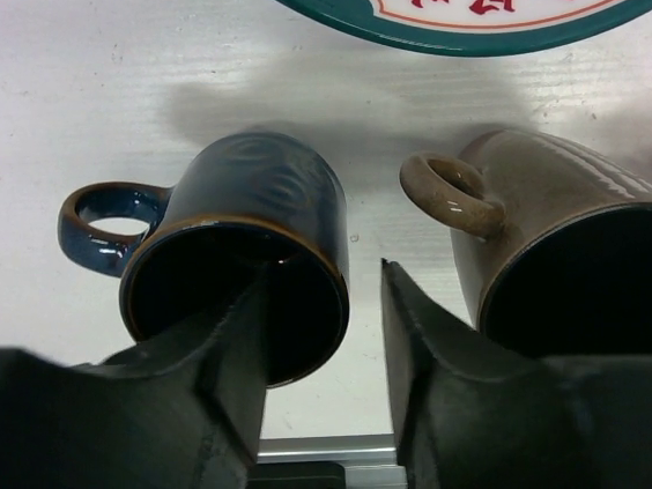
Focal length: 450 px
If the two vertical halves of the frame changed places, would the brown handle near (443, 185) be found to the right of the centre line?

no

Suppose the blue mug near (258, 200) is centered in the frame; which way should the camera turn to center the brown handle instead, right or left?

right

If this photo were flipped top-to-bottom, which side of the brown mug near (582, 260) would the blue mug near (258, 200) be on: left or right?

left

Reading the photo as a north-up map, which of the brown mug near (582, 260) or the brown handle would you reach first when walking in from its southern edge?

the brown mug

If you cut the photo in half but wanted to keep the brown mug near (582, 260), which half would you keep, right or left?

right

